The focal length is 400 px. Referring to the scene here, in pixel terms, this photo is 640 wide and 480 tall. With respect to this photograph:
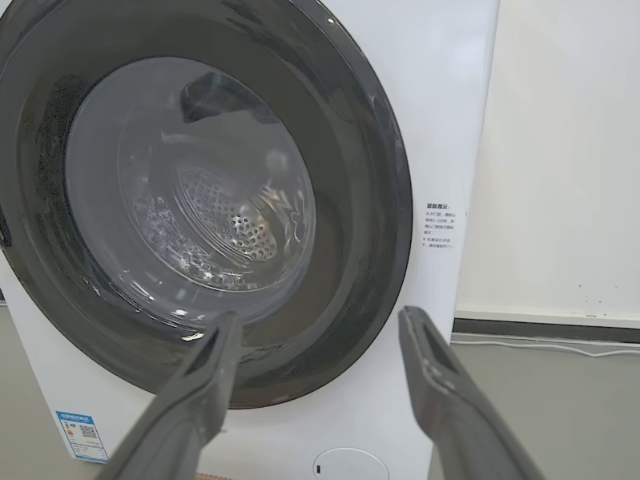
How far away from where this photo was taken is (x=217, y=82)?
1.241 feet

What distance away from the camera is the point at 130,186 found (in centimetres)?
46.4

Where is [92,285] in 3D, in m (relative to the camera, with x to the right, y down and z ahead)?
(-0.279, 0.056, 0.474)

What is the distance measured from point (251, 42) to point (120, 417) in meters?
0.549

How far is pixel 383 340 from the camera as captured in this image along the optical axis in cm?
43.7

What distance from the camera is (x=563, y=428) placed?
2.236 feet

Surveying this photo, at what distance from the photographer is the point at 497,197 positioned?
0.833 meters

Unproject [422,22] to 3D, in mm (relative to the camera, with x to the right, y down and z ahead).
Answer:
(82, -174, 318)

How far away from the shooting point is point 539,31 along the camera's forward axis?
70.3 cm

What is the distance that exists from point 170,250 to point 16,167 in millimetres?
185

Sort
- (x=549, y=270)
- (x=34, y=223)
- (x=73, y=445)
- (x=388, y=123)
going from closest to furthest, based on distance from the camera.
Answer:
(x=388, y=123) < (x=34, y=223) < (x=73, y=445) < (x=549, y=270)

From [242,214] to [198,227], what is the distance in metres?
0.061

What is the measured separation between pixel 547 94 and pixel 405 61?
21.90 inches

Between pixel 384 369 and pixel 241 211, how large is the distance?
0.247 metres

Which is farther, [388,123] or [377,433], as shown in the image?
[377,433]

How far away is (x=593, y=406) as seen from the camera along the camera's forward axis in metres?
0.722

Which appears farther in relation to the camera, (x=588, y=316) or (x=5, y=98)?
(x=588, y=316)

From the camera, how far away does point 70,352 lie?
0.534m

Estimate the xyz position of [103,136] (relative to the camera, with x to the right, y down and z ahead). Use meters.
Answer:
(-0.238, -0.114, 0.431)

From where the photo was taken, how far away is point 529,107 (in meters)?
0.757

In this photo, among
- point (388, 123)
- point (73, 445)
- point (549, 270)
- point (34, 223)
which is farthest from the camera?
point (549, 270)

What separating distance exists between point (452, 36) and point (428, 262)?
0.660ft
